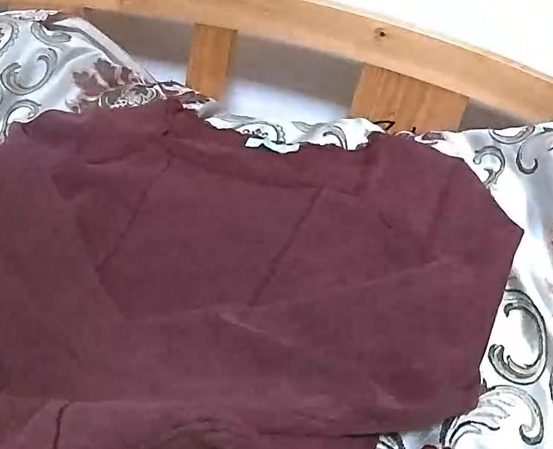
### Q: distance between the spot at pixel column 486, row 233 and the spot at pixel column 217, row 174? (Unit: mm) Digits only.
225

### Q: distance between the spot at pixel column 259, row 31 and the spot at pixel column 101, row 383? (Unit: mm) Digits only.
421

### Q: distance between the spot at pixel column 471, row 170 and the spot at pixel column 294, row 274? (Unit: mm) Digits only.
181

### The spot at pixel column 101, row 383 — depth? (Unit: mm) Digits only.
312

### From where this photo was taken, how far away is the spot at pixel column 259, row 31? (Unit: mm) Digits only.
589

